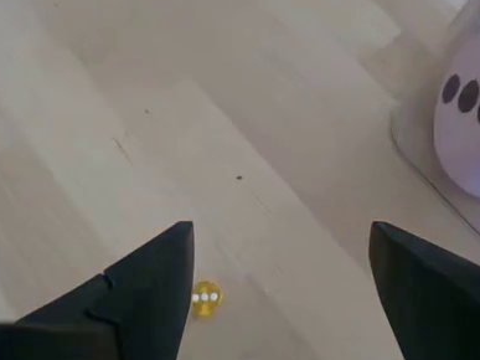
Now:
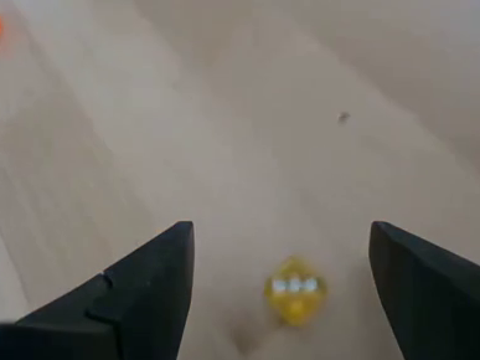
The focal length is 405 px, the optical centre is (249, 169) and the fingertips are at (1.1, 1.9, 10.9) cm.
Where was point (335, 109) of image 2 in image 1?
[234, 172]
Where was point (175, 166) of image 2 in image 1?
[121, 211]
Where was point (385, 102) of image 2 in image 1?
[267, 169]
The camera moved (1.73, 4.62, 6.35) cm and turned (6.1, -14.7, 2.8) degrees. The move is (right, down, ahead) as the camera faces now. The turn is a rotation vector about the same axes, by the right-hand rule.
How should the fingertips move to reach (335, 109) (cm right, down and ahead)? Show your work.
Match in image 1: (234, 172)
Lens distortion: small
Without the rotation = (234, 172) rotated by (-6.1, 14.7, -2.8) degrees = (341, 214)
Parallax in y = 214 - 109 = 105 px
Pixels from centre = 214 - 169 = 45 px
Depth = (focal length * move down - pixels from centre * move ahead) / parallax = (405 * 4.62 - 45 * 6.35) / 105 = (1871.1 - 285.75) / 105 = 1585.35 / 105 = 15.1 cm
Right of the camera = (x - centre x) * depth / focal length = (335 - 249) * 15.1 / 405 = 3.2 cm
Down from the camera = (y - centre y) * depth / focal length = (109 - 169) * 15.1 / 405 = -2.2 cm
From the fingertips = (right, down, depth) - fingertips = (3.2, -2.2, 15.1) - (1.1, 1.9, 10.9) = (2.1, -4.1, 4.2) cm
Between the fingers? no
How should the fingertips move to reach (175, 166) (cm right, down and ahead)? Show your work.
Match in image 1: (121, 211)
Lens distortion: small
Without the rotation = (121, 211) rotated by (-6.1, 14.7, -2.8) degrees = (231, 256)
Parallax in y = 256 - 166 = 90 px
Pixels from centre = 256 - 169 = 87 px
Depth = (focal length * move down - pixels from centre * move ahead) / parallax = (405 * 4.62 - 87 * 6.35) / 90 = (1871.1 - 552.45) / 90 = 1318.65 / 90 = 14.7 cm
Right of the camera = (x - centre x) * depth / focal length = (175 - 249) * 14.7 / 405 = -2.7 cm
Down from the camera = (y - centre y) * depth / focal length = (166 - 169) * 14.7 / 405 = -0.1 cm
From the fingertips = (right, down, depth) - fingertips = (-2.7, -0.1, 14.7) - (1.1, 1.9, 10.9) = (-3.8, -2.0, 3.8) cm
Between the fingers? no
